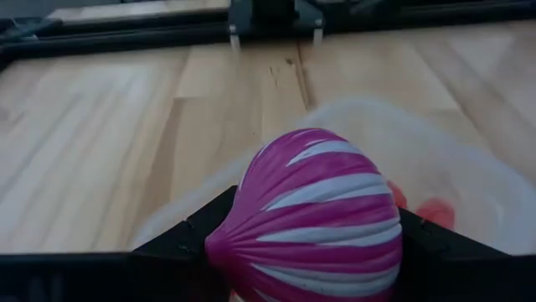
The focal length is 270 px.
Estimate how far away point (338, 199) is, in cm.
6.6
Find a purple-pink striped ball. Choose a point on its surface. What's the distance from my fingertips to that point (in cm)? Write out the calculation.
Where the fingertips would meet: pixel (295, 201), depth ≈ 11.0 cm
Purple-pink striped ball: pixel (306, 219), depth ≈ 6.5 cm
Ahead = object depth - fingertip depth = 6.5 - 11.0 = -4.5 cm
Right of the fingertips ≈ -0.1 cm
Down from the fingertips ≈ -0.3 cm
Distance = √(ahead² + right² + down²) = √((-4.5)² + (-0.1)² + (-0.3)²) = 4.5 cm
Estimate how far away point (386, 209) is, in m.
0.067
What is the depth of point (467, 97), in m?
0.261
